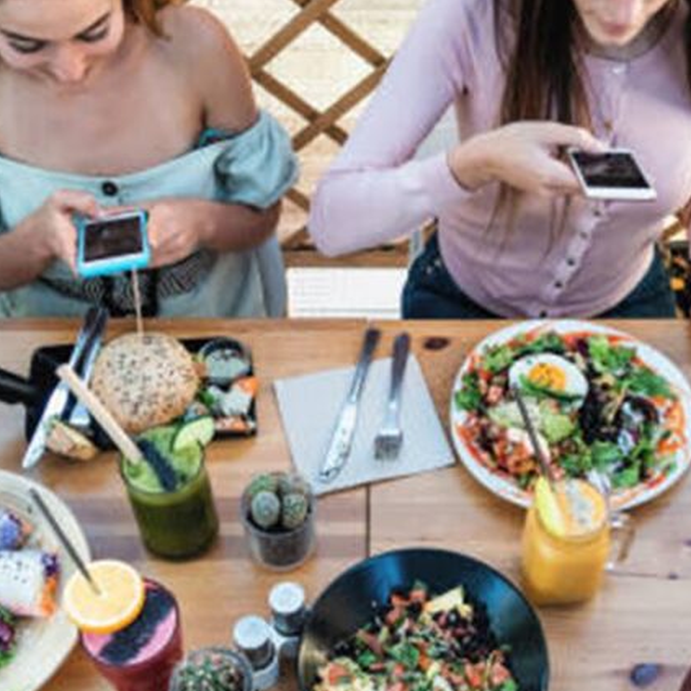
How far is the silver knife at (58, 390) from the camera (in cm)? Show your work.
Edge pixels: (96, 306), (29, 469)
Physical size across the view ≈ 22.6 cm
Size in pixels = √((96 - 29)² + (469 - 306)²) = 176 px
Focal length ≈ 990 px
Depth = focal length × physical size / size in pixels = 990 × 22.6 / 176 = 127.1 cm
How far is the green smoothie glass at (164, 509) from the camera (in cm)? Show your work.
Edge pixels: (160, 427), (183, 562)
Physical size across the view ≈ 15.0 cm
Size in pixels = √((183 - 160)² + (562 - 427)²) = 137 px
Depth = focal length × physical size / size in pixels = 990 × 15.0 / 137 = 108.4 cm
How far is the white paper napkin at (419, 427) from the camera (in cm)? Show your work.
Edge pixels: (284, 440), (436, 408)
Physical size across the view ≈ 20.2 cm
Size in pixels = √((436 - 284)² + (440 - 408)²) = 155 px
Depth = focal length × physical size / size in pixels = 990 × 20.2 / 155 = 129.0 cm
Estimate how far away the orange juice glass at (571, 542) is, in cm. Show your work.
Edge pixels: (565, 478), (565, 607)
Physical size across the view ≈ 13.5 cm
Size in pixels = 607 - 478 = 129 px
Depth = focal length × physical size / size in pixels = 990 × 13.5 / 129 = 103.6 cm
